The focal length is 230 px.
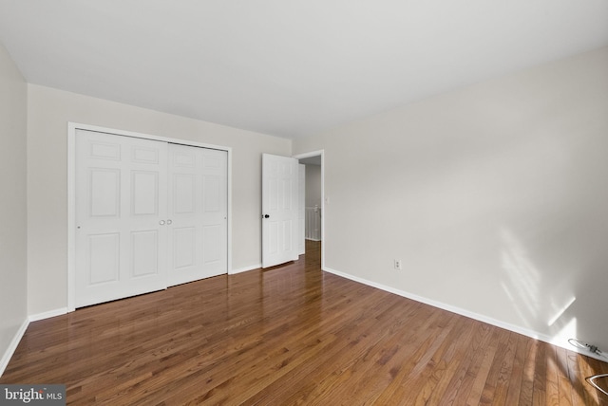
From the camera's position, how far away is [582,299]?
1863 millimetres

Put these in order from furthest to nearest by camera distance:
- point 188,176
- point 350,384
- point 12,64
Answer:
point 188,176 > point 12,64 > point 350,384

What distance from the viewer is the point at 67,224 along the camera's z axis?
99.3 inches

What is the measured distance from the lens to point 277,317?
2.42m

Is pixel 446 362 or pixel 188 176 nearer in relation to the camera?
pixel 446 362

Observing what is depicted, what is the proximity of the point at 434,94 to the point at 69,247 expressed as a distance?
14.6ft

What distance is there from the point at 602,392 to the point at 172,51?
3.89m

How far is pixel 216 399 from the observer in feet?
4.68

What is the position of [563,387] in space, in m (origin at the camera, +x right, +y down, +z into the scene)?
(1.74, 1.23, 1.53)

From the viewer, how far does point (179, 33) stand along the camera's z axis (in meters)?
1.65

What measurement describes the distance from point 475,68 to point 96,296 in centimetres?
471

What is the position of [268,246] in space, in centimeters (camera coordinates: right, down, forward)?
(-65, 78, 414)

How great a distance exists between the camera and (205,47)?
180 centimetres

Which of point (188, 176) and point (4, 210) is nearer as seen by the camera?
point (4, 210)

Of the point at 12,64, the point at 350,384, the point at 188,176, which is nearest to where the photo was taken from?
the point at 350,384

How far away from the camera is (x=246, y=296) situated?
294 cm

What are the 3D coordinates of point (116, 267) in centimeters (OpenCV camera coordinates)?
(-233, 81, 284)

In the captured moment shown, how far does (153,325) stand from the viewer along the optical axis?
7.45 feet

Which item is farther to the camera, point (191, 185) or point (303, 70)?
point (191, 185)

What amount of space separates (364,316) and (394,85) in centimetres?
248

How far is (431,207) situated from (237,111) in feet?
9.10

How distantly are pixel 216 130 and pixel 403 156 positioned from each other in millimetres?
2810

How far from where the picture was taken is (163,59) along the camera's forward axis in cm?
195
